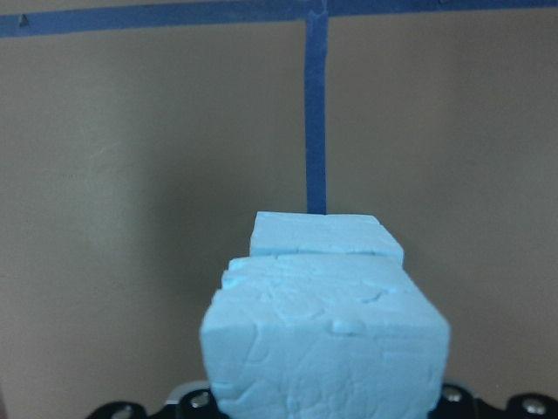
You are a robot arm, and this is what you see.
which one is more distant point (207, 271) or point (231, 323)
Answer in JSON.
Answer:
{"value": "point (207, 271)"}
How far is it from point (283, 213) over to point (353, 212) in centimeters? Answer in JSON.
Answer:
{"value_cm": 3.6}
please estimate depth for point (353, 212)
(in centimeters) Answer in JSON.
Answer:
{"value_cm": 21.0}
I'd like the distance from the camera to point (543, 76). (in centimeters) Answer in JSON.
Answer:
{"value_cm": 19.3}
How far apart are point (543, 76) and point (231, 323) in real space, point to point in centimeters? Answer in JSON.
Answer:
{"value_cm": 19.0}
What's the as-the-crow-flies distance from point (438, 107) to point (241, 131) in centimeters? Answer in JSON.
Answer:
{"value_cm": 9.7}
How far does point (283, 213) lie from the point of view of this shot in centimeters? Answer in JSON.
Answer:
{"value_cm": 20.8}
